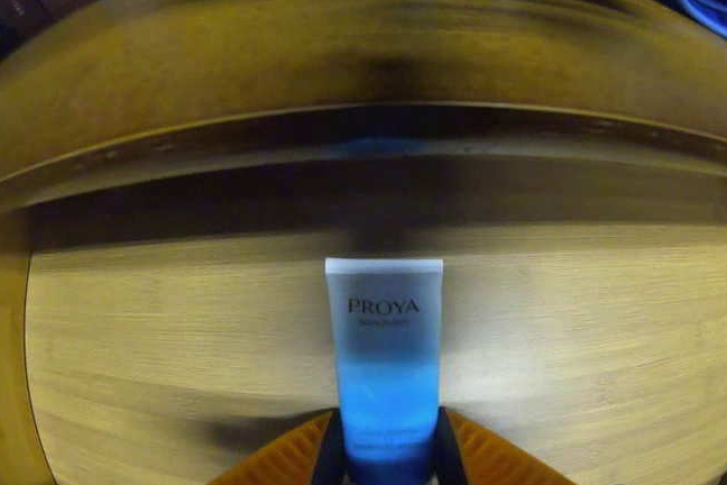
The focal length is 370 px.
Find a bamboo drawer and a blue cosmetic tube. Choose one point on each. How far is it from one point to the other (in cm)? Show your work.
Bamboo drawer: at (619, 349), depth ≈ 16.5 cm
Blue cosmetic tube: at (385, 360), depth ≈ 12.1 cm
Difference across the image ≈ 12.3 cm
Depth difference = 16.5 − 12.1 = 4.4 cm
Total distance = √(difference across the image² + depth difference²) = √(12.3² + 4.4²) = 13.1 cm
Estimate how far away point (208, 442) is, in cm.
15.7
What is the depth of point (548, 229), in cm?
17.8
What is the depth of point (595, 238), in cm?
17.7
